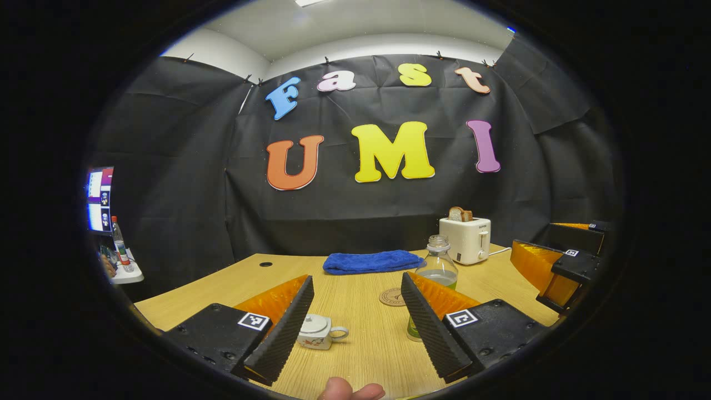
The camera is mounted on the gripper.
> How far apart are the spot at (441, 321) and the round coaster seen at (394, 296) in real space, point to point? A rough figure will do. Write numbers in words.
Thirty-three centimetres
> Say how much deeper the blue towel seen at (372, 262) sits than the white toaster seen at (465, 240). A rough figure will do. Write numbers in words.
Eleven centimetres
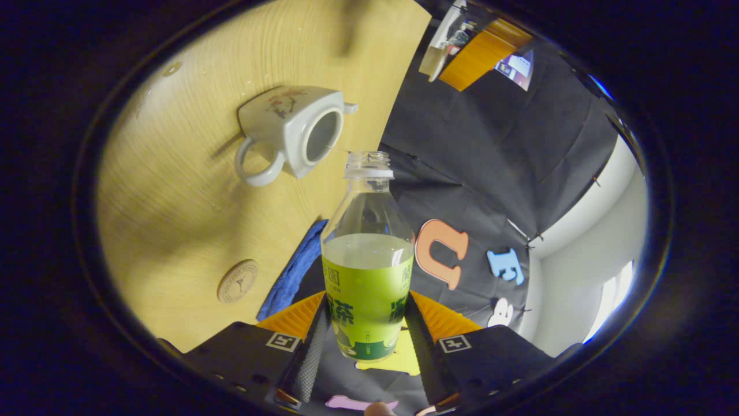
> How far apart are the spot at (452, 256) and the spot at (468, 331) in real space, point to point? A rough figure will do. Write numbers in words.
Eighty-two centimetres
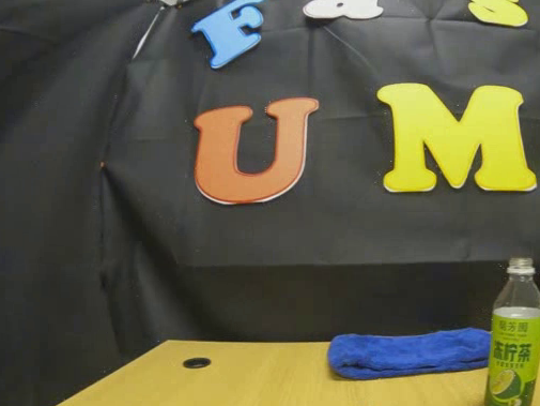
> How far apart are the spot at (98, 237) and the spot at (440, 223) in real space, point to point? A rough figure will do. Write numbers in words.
Eighty centimetres
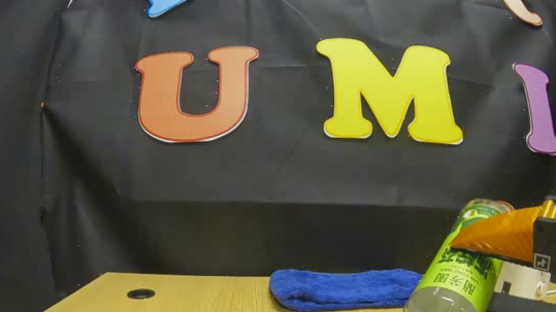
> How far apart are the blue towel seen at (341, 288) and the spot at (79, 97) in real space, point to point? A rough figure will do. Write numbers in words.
Seventy-nine centimetres
